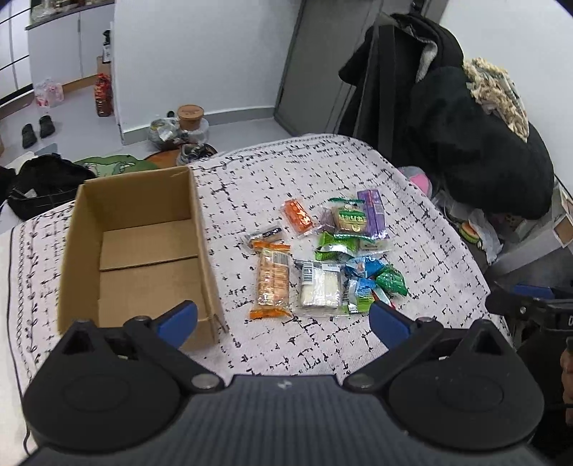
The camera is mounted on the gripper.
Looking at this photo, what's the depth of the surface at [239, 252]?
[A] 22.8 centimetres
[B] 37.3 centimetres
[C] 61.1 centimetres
B
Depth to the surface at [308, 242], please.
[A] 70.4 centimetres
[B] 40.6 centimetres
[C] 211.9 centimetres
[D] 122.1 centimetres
B
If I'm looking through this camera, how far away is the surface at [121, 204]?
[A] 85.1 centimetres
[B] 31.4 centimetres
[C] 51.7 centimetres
B
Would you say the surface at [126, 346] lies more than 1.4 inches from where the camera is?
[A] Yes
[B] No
A
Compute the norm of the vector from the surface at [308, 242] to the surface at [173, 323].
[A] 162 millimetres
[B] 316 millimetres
B
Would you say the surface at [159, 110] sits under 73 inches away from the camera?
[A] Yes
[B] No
A
